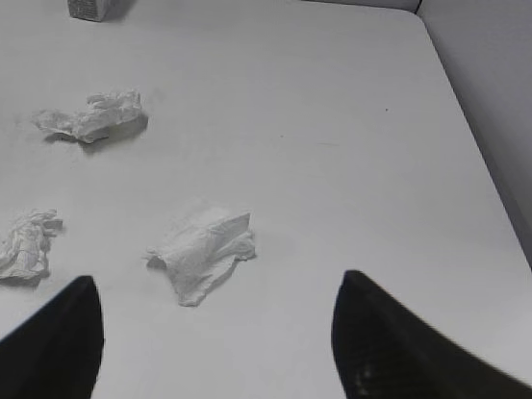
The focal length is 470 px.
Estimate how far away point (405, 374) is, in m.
0.083
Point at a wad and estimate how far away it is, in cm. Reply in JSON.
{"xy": [203, 247], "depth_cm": 36.2}
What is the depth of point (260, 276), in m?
0.364
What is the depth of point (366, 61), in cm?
56.8
